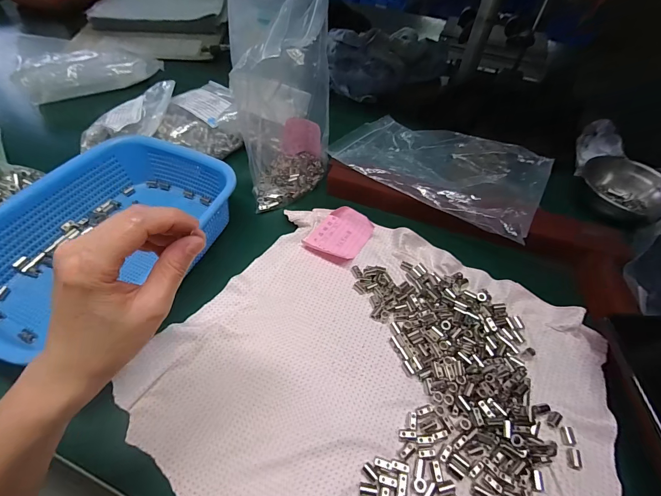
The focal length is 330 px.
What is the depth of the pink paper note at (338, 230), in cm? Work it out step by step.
Endpoints: (355, 210), (323, 253)
Actual size ≈ 7.1 cm
Size in pixels = sqrt((355 - 323)^2 + (253 - 210)^2) = 54 px
Distance from the camera = focal length * actual size / size in pixels = 330 * 7.1 / 54 = 43.4 cm
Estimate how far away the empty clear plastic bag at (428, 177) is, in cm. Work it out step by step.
Endpoints: (332, 144), (529, 229)
Actual size ≈ 32.3 cm
Size in pixels = sqrt((529 - 332)^2 + (229 - 144)^2) = 215 px
Distance from the camera = focal length * actual size / size in pixels = 330 * 32.3 / 215 = 49.6 cm
